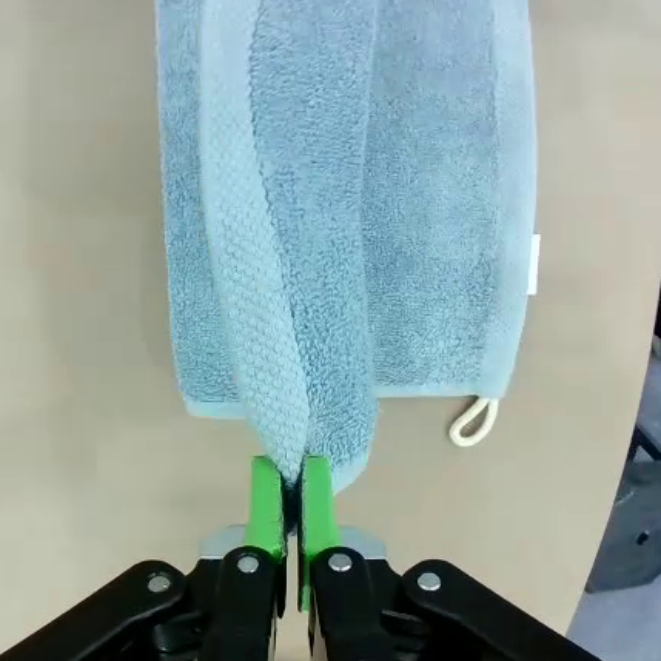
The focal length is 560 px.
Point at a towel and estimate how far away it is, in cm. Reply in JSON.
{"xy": [298, 102], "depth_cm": 15.8}
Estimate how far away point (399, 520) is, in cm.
30.0
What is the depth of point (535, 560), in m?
0.32
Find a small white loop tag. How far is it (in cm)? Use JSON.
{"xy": [483, 404], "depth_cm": 28.1}
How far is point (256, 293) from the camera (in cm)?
14.4
